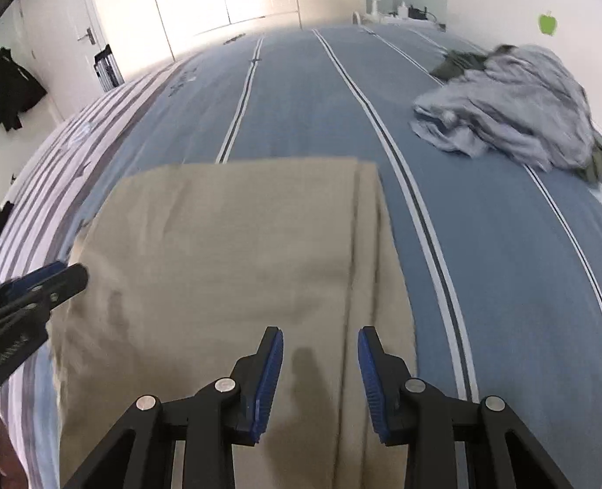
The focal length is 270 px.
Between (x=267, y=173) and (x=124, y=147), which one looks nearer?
(x=267, y=173)

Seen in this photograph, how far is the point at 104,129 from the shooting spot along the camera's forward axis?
1.315 feet

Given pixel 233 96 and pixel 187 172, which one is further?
pixel 233 96

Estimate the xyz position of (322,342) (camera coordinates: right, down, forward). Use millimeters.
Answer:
(11, 49, 129)

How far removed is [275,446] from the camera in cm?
10.1

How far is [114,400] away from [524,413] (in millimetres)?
242

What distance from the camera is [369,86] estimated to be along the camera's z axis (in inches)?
11.47

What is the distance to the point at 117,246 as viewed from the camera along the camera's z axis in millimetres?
186

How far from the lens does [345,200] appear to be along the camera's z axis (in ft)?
0.589

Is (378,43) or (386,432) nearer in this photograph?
(386,432)

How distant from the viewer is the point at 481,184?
179mm

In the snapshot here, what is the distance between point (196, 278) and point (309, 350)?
8.3 centimetres

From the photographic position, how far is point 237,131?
25.9cm

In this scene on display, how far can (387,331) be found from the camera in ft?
0.424

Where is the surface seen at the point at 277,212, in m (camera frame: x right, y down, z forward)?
(-0.016, -0.021, 0.182)

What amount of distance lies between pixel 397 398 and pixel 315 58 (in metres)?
0.485

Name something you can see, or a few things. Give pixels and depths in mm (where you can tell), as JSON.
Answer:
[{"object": "dark jacket", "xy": [11, 88]}, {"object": "crumpled grey garment", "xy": [507, 106], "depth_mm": 206}]

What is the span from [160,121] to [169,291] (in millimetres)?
291
